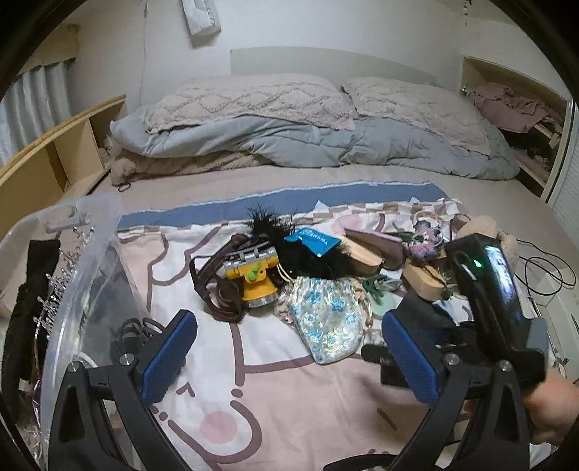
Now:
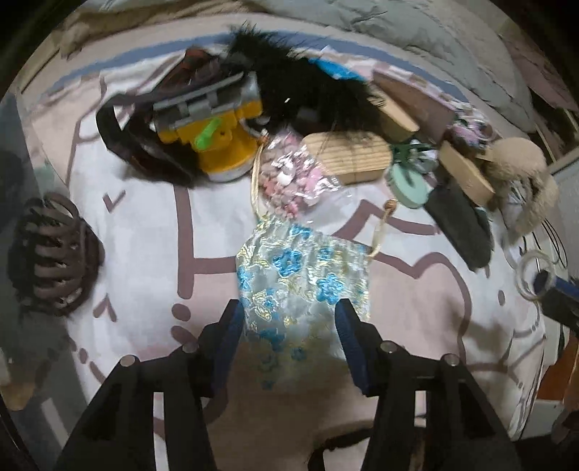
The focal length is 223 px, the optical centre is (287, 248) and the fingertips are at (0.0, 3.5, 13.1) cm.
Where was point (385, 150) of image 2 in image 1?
[359, 285]
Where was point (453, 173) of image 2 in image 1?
[411, 283]
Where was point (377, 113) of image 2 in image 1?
[350, 261]
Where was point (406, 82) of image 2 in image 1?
[367, 230]
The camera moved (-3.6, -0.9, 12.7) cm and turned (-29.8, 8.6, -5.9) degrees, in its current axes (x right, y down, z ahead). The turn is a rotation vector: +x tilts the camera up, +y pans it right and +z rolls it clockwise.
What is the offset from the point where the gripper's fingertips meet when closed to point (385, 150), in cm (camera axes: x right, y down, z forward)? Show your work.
In image 1: (359, 285)
Lens distortion: too large to triangulate
Estimated depth ≈ 17.9 cm
Right of the camera ≈ 9.2 cm
Down from the camera ≈ -9.1 cm
From the fingertips = (right, down, depth) - fingertips = (9.2, -9.1, 17.9) - (0.0, 3.5, 13.1) = (9.2, -12.6, 4.8) cm
Between the fingers? no
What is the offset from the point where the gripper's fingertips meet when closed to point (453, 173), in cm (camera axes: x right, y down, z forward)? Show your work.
In image 1: (411, 283)
Lens distortion: too large to triangulate
Estimated depth ≈ 17.7 cm
Right of the camera ≈ 17.5 cm
Down from the camera ≈ -8.0 cm
From the fingertips = (right, down, depth) - fingertips = (17.5, -8.0, 17.7) - (0.0, 3.5, 13.1) = (17.5, -11.5, 4.6) cm
Between the fingers? no
